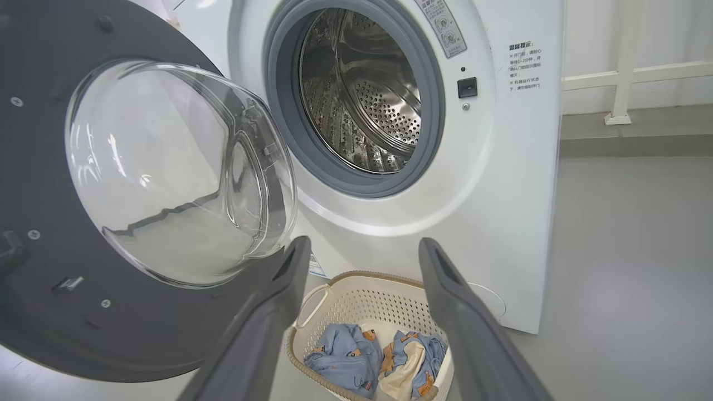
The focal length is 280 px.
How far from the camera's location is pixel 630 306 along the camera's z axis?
1.575 feet

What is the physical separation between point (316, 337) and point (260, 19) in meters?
0.548

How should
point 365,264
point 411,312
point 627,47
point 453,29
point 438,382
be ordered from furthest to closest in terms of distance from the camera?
point 627,47 → point 365,264 → point 411,312 → point 438,382 → point 453,29

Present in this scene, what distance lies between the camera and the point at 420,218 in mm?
476

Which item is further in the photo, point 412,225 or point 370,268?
point 370,268

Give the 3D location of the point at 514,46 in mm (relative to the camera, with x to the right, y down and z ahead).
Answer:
(156, -150, 263)

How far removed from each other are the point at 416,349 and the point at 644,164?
92.2 cm

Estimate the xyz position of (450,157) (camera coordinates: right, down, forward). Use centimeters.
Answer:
(13.4, -6.0, 38.4)

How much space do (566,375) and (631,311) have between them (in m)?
0.184

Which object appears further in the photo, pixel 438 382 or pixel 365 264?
pixel 365 264

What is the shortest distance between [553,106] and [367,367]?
0.466 m

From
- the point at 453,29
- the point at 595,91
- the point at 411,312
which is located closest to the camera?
the point at 453,29

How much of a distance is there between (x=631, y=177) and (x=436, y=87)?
827mm

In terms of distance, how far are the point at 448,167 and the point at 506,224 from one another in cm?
11.0

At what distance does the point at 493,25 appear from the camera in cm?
26.3

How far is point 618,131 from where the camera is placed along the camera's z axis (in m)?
0.843

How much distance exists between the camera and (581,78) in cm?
86.9

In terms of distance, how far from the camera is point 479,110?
32.7 centimetres

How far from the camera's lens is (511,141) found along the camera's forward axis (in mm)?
314

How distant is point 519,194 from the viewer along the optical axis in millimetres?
344

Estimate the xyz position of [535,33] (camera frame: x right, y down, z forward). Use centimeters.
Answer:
(16.8, -15.5, 25.0)

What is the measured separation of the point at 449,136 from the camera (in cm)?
36.8

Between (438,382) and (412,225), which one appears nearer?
(438,382)
